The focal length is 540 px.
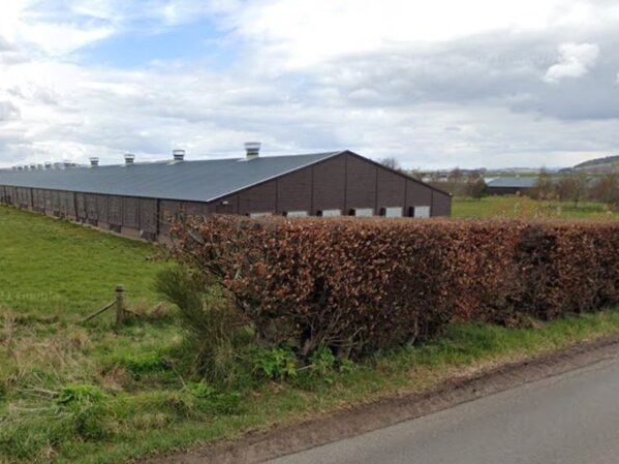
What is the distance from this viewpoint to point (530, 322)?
25.2 ft

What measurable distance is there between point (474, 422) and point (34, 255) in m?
20.7

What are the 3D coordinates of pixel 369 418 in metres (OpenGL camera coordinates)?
(0.55, -1.68, -4.82)

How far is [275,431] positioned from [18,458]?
185 cm

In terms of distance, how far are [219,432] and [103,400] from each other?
1062 millimetres

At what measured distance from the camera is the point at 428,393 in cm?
536

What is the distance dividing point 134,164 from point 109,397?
170ft

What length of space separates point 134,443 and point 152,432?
180mm

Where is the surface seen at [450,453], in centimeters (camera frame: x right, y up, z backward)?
(112, -176, -416)

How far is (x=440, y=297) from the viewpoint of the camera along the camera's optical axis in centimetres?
657

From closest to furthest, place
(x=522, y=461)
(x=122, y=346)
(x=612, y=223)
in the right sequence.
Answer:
(x=522, y=461), (x=122, y=346), (x=612, y=223)

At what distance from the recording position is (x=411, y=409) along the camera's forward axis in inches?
197

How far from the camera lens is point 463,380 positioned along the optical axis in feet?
18.7

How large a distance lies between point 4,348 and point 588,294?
8647mm

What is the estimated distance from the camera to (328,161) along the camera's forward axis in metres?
28.3

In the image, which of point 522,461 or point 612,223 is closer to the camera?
point 522,461

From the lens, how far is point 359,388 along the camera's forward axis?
543 centimetres

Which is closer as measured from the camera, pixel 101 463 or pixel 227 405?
pixel 101 463

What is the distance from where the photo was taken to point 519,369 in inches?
239

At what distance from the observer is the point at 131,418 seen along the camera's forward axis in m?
4.64

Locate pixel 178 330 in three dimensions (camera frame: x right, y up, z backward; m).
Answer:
(-1.52, -1.16, -6.55)

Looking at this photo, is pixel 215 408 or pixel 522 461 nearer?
pixel 522 461

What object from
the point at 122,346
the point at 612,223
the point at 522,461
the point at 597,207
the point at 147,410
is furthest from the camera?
the point at 597,207
